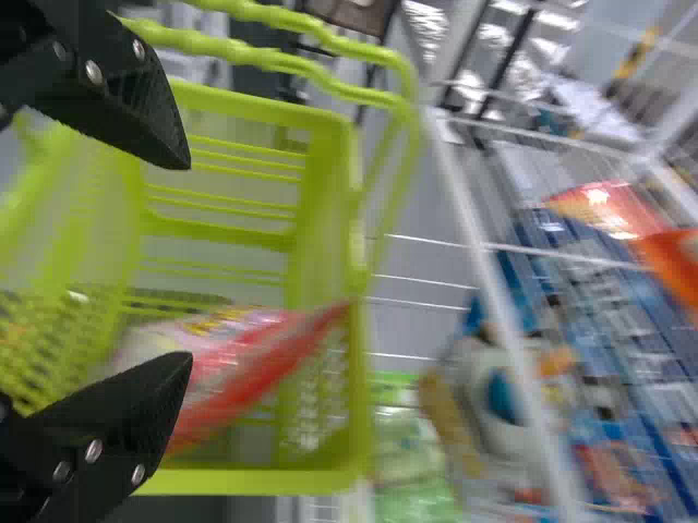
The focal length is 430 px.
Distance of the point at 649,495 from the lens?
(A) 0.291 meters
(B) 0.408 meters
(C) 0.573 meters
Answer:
A
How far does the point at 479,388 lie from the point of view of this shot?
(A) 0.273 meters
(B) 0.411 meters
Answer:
B
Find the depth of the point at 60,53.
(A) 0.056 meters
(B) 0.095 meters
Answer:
B
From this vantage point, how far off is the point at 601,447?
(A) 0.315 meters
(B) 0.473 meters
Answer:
A
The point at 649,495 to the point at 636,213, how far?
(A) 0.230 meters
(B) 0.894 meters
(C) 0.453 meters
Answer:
A
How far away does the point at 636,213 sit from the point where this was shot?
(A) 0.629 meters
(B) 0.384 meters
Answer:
B
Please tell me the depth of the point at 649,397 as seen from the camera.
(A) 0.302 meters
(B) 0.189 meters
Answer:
A
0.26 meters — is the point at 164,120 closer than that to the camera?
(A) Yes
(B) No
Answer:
A
